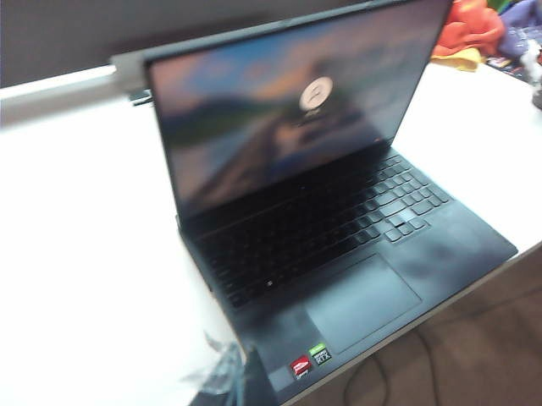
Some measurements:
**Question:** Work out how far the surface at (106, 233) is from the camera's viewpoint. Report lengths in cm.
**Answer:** 49.9 cm.

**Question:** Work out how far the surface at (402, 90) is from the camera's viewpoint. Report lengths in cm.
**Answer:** 51.3 cm.

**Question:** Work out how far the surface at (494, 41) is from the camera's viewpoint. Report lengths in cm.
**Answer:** 86.1 cm.

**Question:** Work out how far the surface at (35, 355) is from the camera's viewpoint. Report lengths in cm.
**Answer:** 38.9 cm.

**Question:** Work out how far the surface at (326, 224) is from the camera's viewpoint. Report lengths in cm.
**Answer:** 49.8 cm.

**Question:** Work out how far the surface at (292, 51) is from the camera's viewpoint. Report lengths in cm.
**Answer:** 36.0 cm.

